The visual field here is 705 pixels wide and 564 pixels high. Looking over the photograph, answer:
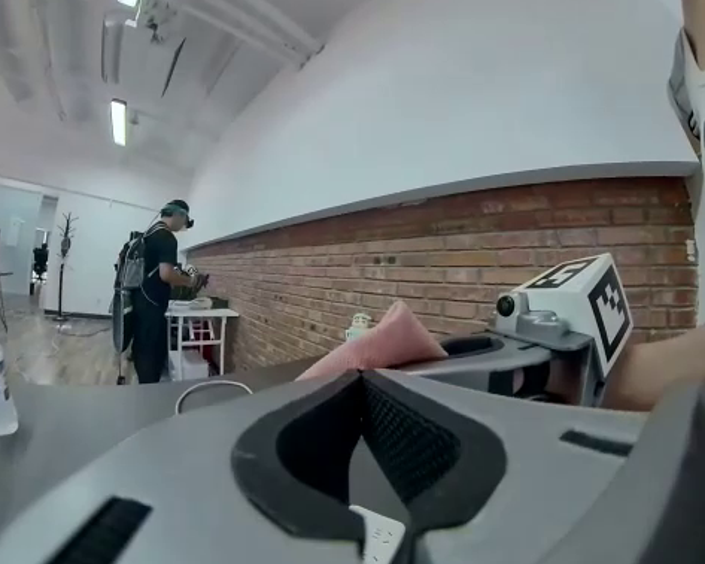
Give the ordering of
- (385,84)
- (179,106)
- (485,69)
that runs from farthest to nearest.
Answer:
1. (179,106)
2. (385,84)
3. (485,69)

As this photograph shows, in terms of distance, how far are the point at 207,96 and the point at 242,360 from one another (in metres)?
3.11

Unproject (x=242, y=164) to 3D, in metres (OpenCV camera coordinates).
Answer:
(-1.065, -1.105, 1.860)

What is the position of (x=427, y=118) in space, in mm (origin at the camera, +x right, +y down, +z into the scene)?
(278, -599, 684)

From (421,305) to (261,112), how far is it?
7.466 ft

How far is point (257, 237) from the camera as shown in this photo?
174.8 centimetres

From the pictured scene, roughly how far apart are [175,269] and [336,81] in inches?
68.79

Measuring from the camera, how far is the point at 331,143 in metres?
1.02

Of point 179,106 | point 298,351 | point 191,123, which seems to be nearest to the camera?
point 298,351

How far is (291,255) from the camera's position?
1.40 meters

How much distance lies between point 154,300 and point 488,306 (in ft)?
6.91

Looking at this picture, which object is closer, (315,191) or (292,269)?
(315,191)

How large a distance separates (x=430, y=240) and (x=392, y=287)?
0.24m

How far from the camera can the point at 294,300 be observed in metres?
1.35

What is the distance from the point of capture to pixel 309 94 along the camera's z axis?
1222mm

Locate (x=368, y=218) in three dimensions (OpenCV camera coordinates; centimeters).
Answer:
(7.6, -29.1, 100.4)

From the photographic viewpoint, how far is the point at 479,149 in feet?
1.88

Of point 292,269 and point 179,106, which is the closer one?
point 292,269

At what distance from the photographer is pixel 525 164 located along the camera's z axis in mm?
488

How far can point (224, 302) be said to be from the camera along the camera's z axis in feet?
6.72

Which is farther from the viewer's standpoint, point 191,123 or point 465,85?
point 191,123

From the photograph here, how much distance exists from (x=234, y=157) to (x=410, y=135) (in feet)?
7.07

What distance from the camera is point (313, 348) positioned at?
1209 mm
